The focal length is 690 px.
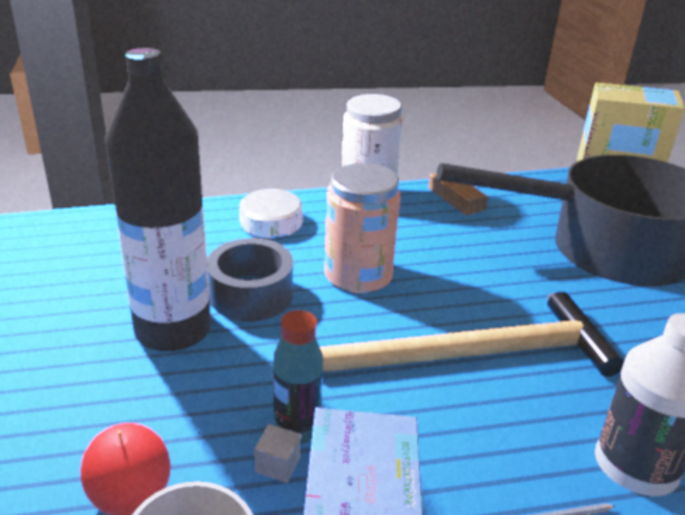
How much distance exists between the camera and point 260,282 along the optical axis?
0.761m

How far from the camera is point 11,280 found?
0.820 metres

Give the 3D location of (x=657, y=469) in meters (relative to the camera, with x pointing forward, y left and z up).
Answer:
(0.603, -0.254, -0.171)

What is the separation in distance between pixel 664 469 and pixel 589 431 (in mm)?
82

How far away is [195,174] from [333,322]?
24.4 cm

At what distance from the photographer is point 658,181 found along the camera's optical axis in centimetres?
95.9

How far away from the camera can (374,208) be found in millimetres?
767

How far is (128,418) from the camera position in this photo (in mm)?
650

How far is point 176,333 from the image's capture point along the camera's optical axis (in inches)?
28.35

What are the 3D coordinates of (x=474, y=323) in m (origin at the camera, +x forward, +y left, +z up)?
(0.799, -0.145, -0.073)

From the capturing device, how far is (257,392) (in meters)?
0.689

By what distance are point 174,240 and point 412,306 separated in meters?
0.300

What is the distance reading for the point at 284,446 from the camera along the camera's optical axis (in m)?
0.597

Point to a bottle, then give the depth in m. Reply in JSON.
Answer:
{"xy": [159, 209], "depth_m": 0.634}

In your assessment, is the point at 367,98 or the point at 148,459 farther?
the point at 367,98

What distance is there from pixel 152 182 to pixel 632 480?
486 mm
